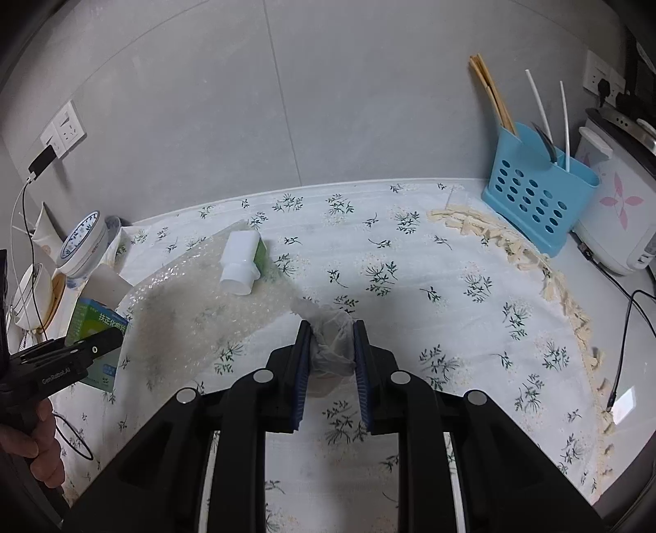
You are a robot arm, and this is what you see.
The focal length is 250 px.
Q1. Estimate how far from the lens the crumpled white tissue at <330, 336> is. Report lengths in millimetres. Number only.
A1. 114

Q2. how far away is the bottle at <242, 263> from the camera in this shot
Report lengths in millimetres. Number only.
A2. 257

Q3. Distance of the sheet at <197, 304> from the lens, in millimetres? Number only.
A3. 279

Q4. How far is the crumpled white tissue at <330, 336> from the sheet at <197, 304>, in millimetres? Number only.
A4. 236

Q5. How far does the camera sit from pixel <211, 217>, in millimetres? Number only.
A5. 379

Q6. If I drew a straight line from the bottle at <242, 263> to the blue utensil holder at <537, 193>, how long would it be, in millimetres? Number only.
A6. 377

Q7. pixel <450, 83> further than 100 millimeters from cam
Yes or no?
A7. Yes.

